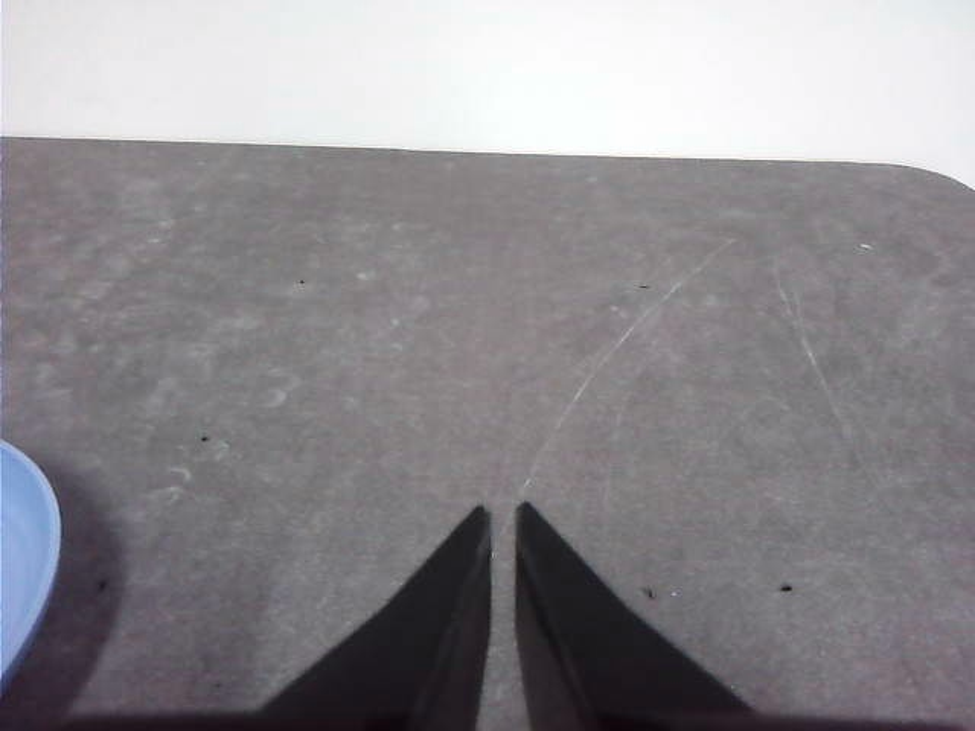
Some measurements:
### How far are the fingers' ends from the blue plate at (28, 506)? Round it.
About 21cm.

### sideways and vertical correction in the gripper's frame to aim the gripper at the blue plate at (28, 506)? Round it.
17cm left, then 7cm down.

